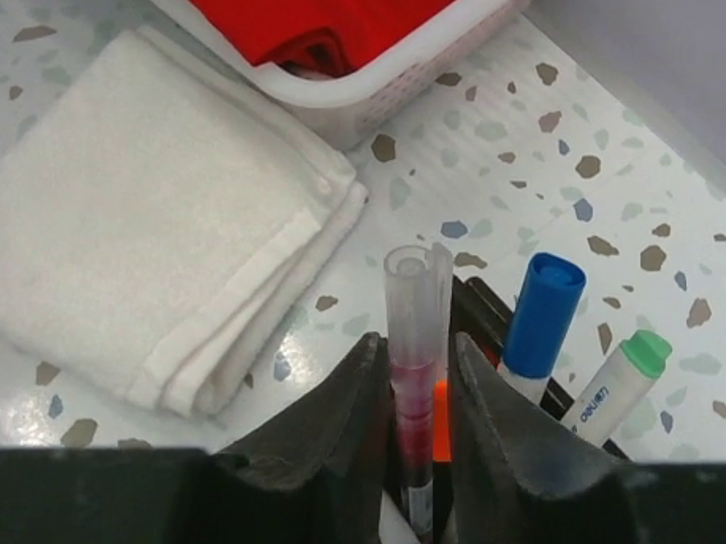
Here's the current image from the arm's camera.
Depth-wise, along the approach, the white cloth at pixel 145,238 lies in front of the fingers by fourteen centimetres.
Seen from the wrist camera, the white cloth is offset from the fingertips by fourteen centimetres left.
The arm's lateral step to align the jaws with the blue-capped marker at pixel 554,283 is four centimetres right.
